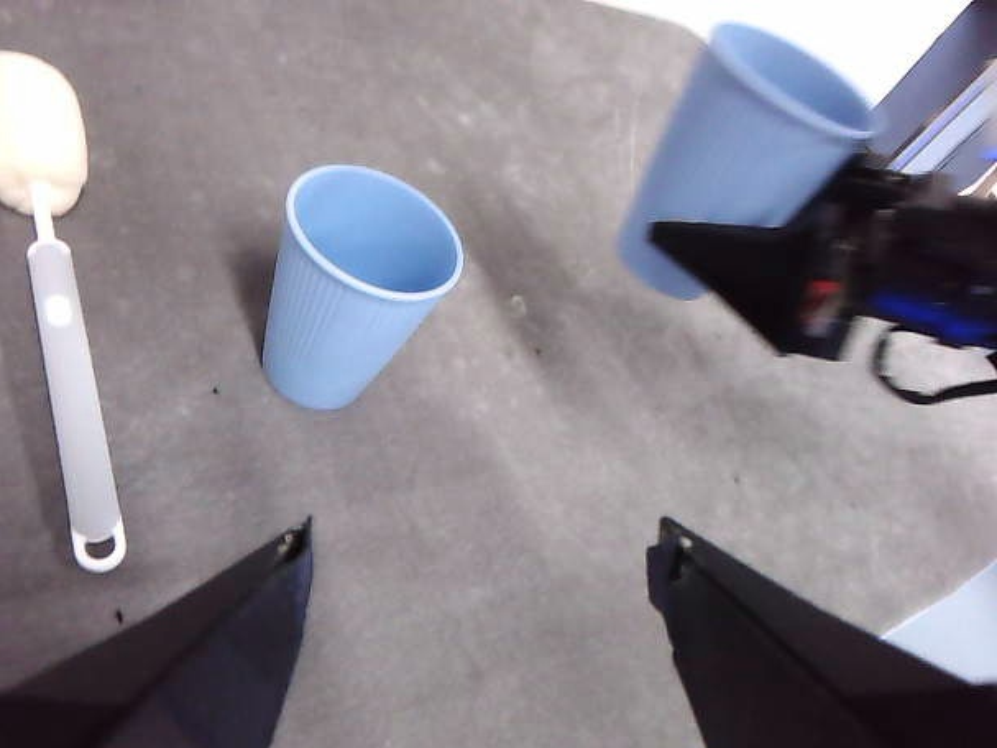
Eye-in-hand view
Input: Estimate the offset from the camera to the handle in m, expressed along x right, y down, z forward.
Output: (-0.158, 0.045, 0.304)
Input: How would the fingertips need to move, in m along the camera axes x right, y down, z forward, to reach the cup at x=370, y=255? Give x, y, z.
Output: (-0.059, -0.100, 0.258)
